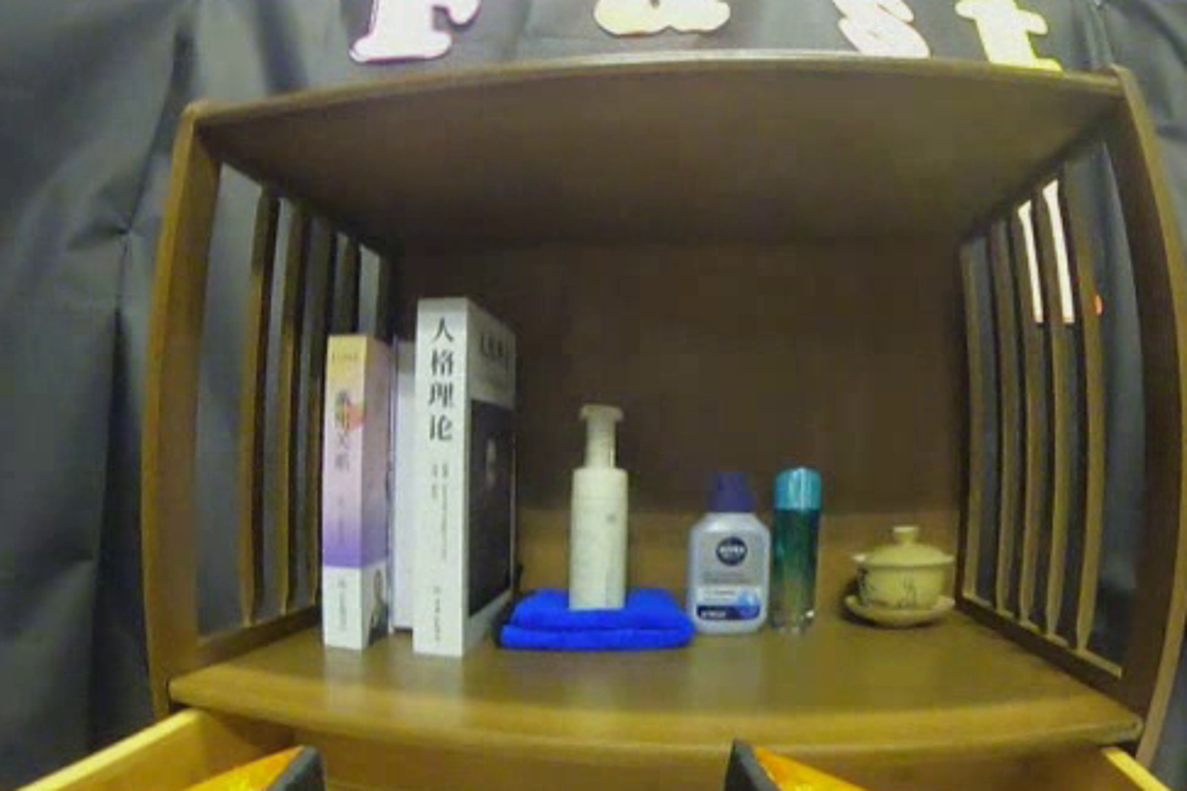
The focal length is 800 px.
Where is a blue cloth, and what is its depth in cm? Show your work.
Location: (648, 623)
Endpoints: (506, 617), (689, 617)
Size in pixels = 689 - 506 = 183 px
True size ≈ 12.4 cm
Distance = focal length · true size / size in pixels = 800 · 12.4 / 183 = 54.2 cm
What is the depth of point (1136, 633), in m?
0.319
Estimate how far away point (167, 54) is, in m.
1.069
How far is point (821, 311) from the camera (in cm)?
66.4
